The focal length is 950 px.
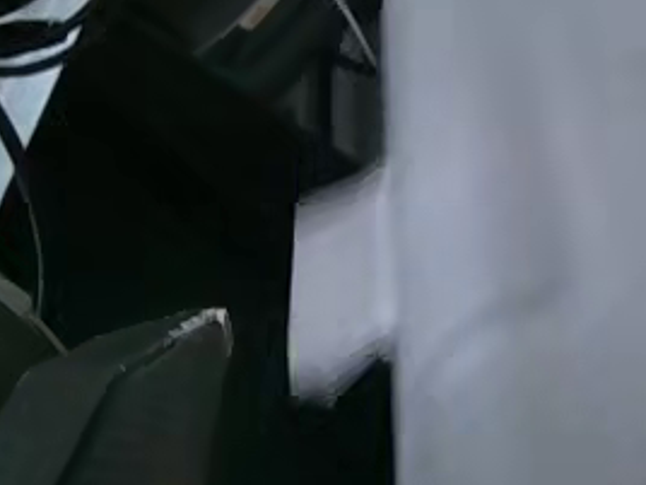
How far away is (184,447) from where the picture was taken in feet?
0.296

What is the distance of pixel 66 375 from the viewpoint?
0.261 ft

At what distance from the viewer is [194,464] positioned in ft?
0.307

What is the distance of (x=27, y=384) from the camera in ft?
0.261
